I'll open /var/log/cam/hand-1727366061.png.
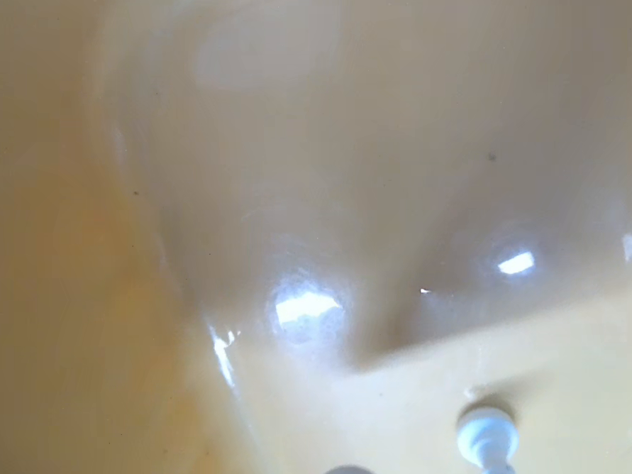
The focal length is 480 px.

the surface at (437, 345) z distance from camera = 12.0cm.
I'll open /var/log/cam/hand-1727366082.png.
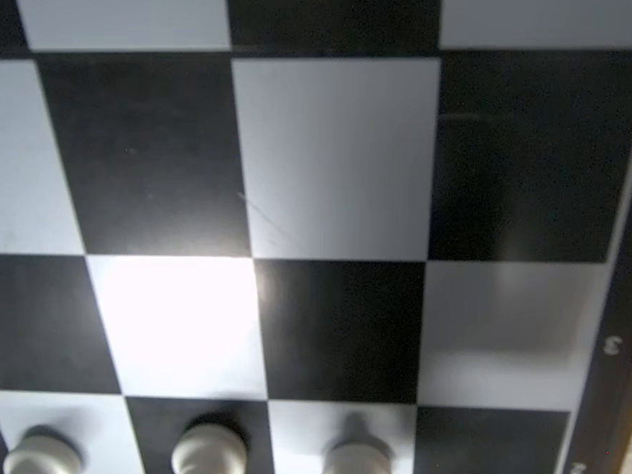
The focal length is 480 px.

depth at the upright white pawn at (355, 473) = 9.9cm.
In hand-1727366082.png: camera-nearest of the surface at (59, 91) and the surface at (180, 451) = The surface at (59, 91).
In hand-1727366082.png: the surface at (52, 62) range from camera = 8.0cm.
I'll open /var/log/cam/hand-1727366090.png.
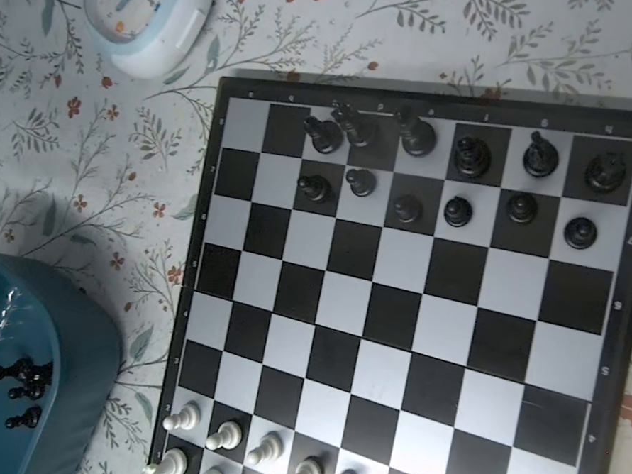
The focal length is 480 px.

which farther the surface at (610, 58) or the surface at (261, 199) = The surface at (261, 199).
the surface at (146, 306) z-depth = 38.0cm.
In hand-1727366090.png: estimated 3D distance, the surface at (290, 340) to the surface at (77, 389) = 15.5cm.
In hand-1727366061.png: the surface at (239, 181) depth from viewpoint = 11.1cm.
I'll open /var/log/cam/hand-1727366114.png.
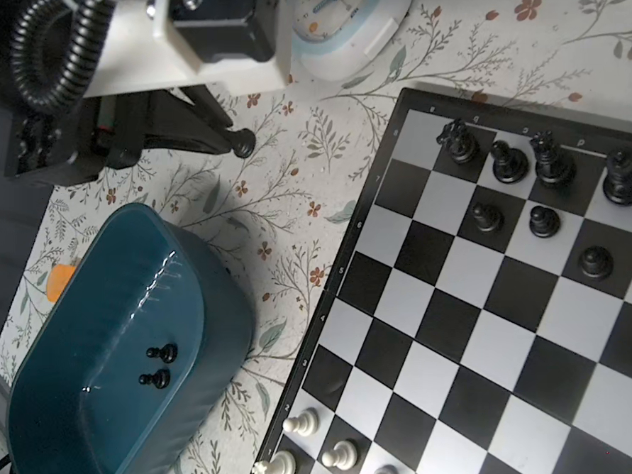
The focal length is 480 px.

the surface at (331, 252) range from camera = 35.6cm.
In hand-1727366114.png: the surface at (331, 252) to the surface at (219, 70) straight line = 18.7cm.
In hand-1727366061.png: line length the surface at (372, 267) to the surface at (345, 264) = 0.7cm.
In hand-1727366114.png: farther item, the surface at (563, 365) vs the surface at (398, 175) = The surface at (398, 175).
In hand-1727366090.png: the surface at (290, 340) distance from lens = 30.6cm.
